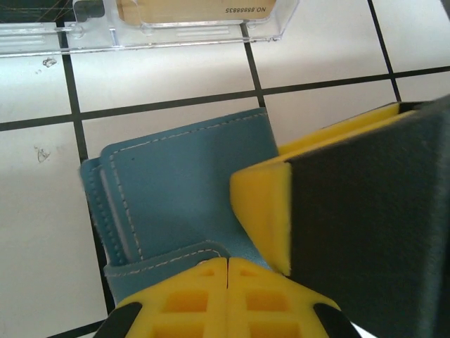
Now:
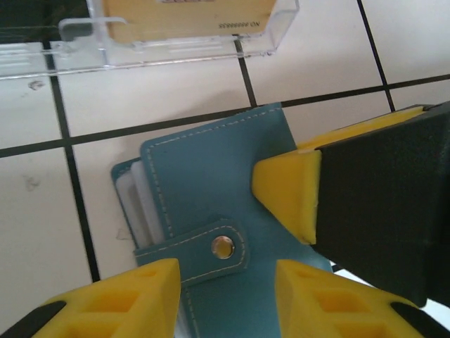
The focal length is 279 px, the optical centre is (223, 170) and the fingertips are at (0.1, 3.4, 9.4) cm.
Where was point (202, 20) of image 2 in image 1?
[209, 4]
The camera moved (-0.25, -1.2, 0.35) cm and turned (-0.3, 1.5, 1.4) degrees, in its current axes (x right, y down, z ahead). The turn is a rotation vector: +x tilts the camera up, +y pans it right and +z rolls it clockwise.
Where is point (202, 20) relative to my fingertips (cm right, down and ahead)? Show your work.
Same point in image 1: (209, 4)
Lens distortion: small
Corrected for the turn = (209, 4) rotated by (0.3, -1.5, -1.4) degrees = (198, 2)
Shift in y = 2 - 20 = -18 px
Pixels from centre = 2 - 170 = -168 px
Depth = (focal length * move down - pixels from centre * move ahead) / shift = (279 * (-1.2) - (-168) * 0.35) / (-18) = (-334.8 - (-58.8)) / (-18) = -276 / (-18) = 15.3 cm
Right of the camera = (x - centre x) * depth / focal length = (202 - 223) * 15.3 / 279 = -1.2 cm
Down from the camera = (y - centre y) * depth / focal length = (20 - 170) * 15.3 / 279 = -8.2 cm
Offset = (right, down, depth) - fingertips = (-1.2, -8.2, 15.3) - (0.1, 3.4, 9.4) = (-1.3, -11.6, 5.9) cm
Between the fingers? no
